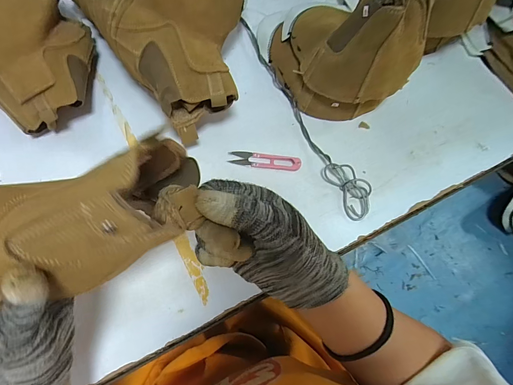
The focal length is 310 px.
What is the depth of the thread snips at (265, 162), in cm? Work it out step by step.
Endpoints: (228, 155), (301, 164)
Real size ~ 10.4 cm
Size in pixels = sqrt((301 - 228)**2 + (164 - 155)**2) = 74 px
Depth = focal length * real size / size in pixels = 310 * 10.4 / 74 = 43.6 cm
